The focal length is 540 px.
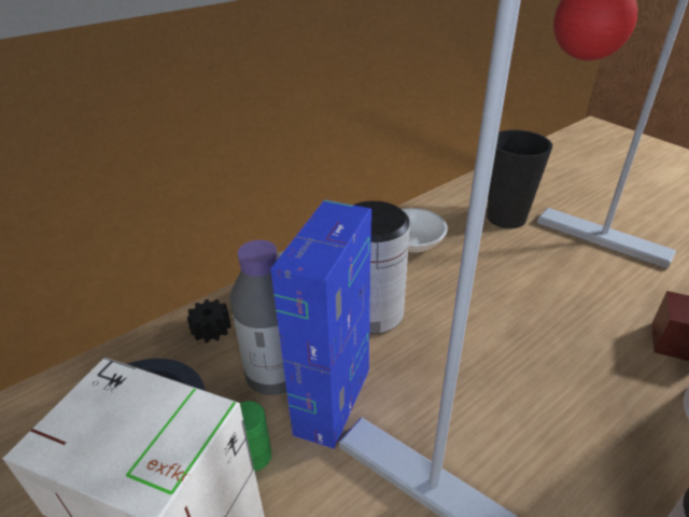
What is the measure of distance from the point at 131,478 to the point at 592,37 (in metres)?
0.314

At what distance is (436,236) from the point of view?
0.657m

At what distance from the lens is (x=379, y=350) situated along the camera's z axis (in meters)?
0.524

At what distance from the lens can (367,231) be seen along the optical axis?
0.396 meters

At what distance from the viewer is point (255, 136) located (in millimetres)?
2556

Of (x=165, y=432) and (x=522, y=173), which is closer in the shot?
(x=165, y=432)

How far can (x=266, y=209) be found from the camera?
2.040 m

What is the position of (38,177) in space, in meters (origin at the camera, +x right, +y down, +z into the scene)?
(-1.268, -0.338, 2.267)

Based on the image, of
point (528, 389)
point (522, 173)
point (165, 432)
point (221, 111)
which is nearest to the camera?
point (165, 432)

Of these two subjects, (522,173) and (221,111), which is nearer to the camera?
(522,173)

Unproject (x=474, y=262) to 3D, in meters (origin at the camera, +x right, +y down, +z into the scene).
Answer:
(0.066, 0.002, 0.268)

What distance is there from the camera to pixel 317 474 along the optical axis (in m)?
0.422

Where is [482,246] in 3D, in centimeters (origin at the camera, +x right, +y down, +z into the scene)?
(17.2, -1.5, 65.7)

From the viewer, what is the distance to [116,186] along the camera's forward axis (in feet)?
7.196

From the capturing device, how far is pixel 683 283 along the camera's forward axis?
59.3 centimetres

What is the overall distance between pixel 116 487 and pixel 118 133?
2653mm

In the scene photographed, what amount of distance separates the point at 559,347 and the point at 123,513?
1.384 feet

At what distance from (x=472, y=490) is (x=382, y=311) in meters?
0.182

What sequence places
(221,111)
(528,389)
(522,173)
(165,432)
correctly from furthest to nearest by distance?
(221,111) → (522,173) → (528,389) → (165,432)

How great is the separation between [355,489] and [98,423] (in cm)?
21.7

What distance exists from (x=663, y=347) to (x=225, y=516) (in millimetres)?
433

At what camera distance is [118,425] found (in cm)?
26.4

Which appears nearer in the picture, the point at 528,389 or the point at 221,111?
the point at 528,389
